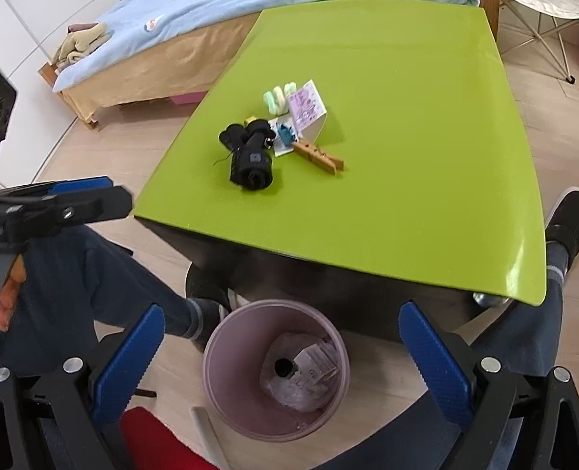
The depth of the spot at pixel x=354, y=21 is 0.410 metres.
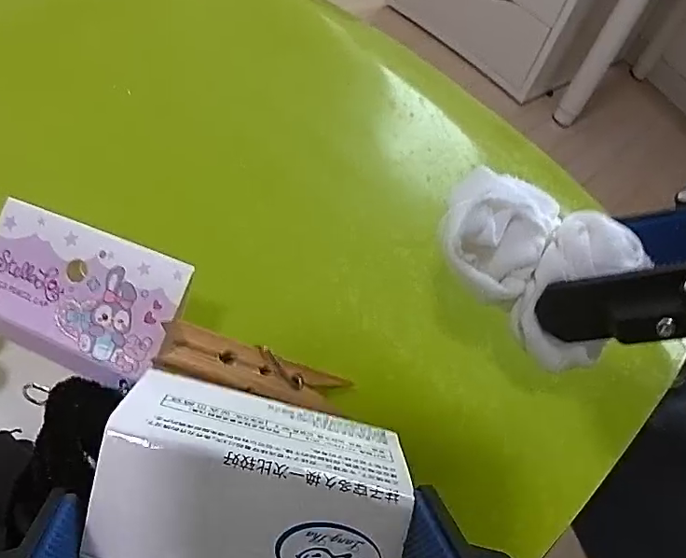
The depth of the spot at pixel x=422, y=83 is 0.298 metres.
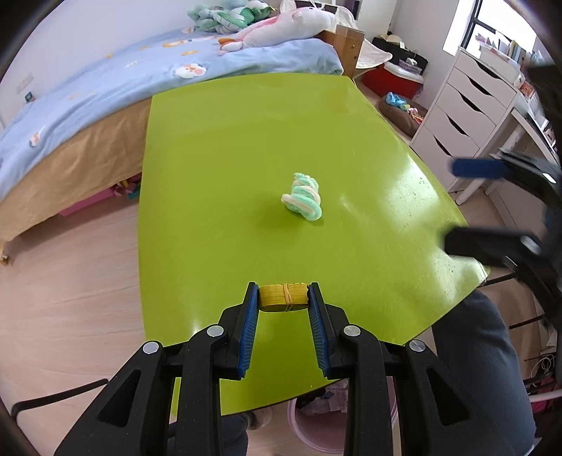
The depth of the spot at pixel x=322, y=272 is 0.199 metres.
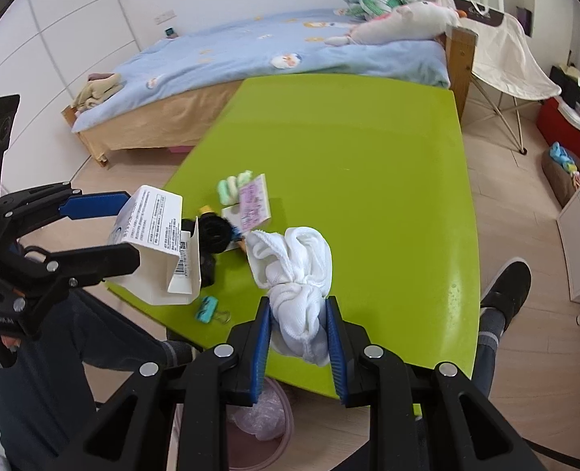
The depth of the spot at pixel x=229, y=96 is 0.637 metres.
